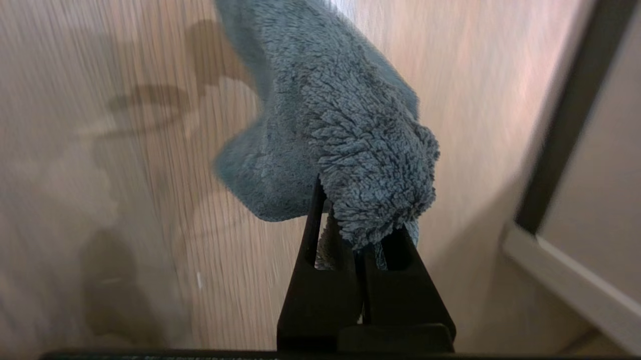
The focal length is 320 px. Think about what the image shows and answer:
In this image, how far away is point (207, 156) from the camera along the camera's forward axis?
373mm

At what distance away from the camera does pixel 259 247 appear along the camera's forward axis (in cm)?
45.8

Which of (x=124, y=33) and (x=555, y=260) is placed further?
(x=555, y=260)

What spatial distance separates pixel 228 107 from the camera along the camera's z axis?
0.350 m

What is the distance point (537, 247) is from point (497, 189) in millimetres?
124

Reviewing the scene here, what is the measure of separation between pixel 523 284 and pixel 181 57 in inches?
33.12

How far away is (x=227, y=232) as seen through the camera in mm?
430

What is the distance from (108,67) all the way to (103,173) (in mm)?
114

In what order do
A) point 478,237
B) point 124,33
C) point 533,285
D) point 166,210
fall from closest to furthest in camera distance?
point 124,33 < point 166,210 < point 478,237 < point 533,285

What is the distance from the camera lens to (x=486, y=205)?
0.573 metres

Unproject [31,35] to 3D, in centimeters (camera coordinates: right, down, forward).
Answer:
(-24.8, -12.8, 26.8)

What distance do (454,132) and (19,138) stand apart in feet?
1.698

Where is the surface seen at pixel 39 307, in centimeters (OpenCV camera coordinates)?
(-34.7, 15.0, 38.9)

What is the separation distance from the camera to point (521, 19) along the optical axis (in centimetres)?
42.1

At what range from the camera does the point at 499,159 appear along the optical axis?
531 mm

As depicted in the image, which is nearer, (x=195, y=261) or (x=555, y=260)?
(x=195, y=261)

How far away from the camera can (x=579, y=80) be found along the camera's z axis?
1.524ft

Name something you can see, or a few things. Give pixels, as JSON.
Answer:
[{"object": "cloth", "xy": [351, 129]}]
